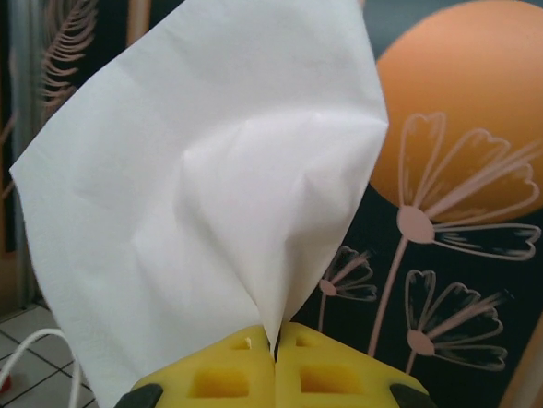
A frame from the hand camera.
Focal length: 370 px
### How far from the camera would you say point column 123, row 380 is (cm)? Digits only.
14.9

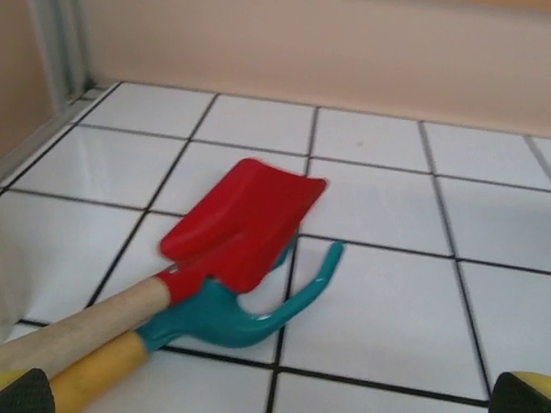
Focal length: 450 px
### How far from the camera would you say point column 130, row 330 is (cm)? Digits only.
19.6

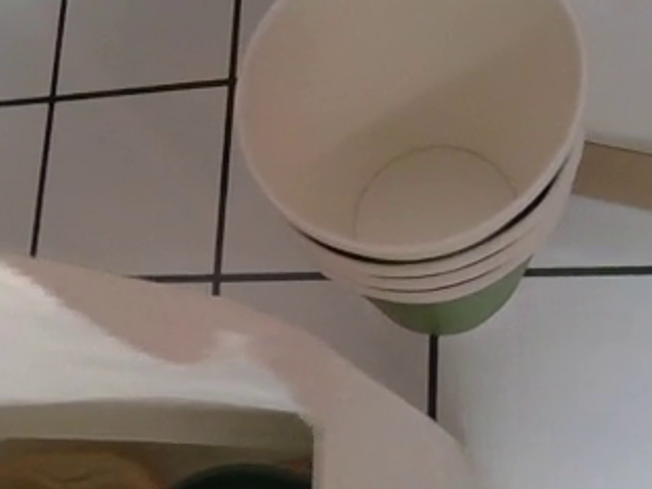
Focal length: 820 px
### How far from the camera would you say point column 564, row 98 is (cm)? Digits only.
20.9

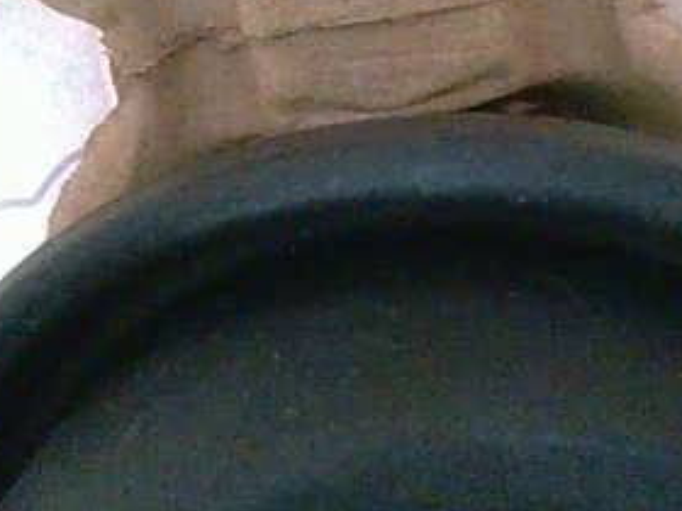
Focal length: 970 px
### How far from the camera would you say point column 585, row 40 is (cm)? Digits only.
10.1

